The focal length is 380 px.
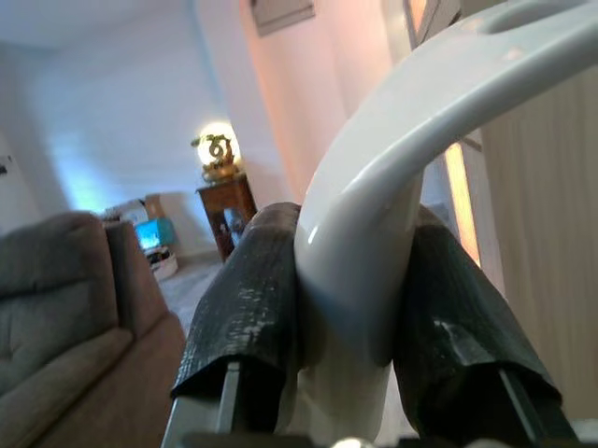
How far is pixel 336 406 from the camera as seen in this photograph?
8.1cm

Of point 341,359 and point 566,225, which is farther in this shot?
point 566,225

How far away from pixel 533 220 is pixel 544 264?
4.70 inches

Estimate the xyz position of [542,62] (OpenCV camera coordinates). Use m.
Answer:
(0.042, -0.027, 0.066)

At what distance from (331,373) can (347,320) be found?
16 millimetres

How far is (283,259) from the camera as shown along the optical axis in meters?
0.068

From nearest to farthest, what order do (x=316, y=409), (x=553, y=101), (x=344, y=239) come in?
(x=344, y=239) < (x=316, y=409) < (x=553, y=101)

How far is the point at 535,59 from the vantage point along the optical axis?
0.066 metres

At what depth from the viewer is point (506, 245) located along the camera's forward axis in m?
0.940

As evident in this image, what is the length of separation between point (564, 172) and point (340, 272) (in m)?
1.005

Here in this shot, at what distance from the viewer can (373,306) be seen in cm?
6.4

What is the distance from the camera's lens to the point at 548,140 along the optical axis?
0.851 m

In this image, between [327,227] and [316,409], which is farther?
[316,409]

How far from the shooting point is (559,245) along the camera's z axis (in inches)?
35.76

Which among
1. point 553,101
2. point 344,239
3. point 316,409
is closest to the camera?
point 344,239

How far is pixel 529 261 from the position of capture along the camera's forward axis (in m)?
0.937

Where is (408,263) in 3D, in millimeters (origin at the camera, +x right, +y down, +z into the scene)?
(20, 8, 69)

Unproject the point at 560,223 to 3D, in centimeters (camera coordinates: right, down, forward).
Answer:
(61.7, 1.3, 89.3)

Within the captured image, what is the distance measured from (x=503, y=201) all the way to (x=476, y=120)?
0.956 m

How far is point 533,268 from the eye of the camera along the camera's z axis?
3.089ft

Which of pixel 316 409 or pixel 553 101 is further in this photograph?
pixel 553 101

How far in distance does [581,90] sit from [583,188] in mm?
216
